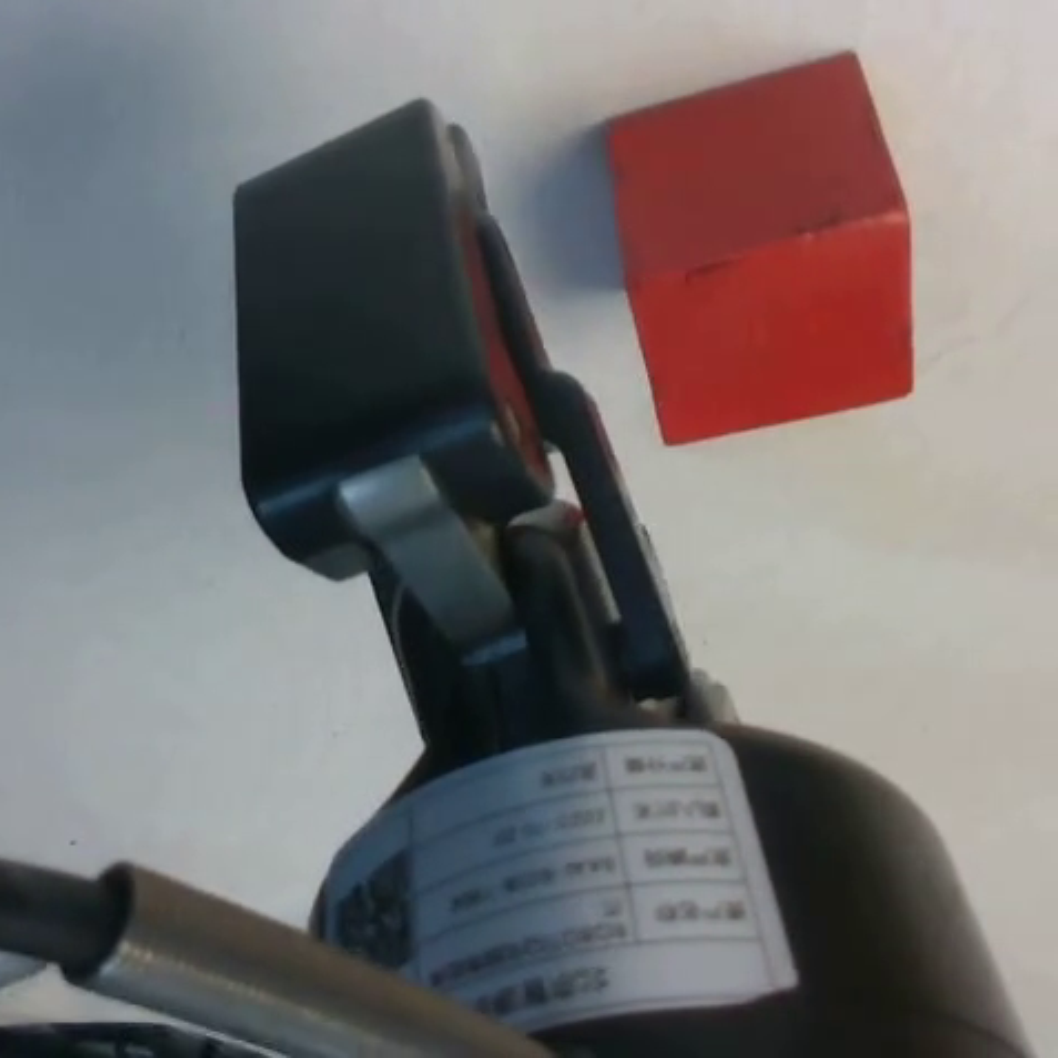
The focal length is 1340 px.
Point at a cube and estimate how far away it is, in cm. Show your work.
Location: (759, 251)
Opposite edges: (729, 84), (806, 417)
Apparent size = √((806 - 729)² + (417 - 84)²) = 342 px
Actual size ≈ 6.9 cm
Distance = focal length · actual size / apparent size = 1340 · 6.9 / 342 = 27.0 cm
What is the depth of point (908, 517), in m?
0.383
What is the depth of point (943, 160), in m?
0.288
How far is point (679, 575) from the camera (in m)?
0.407
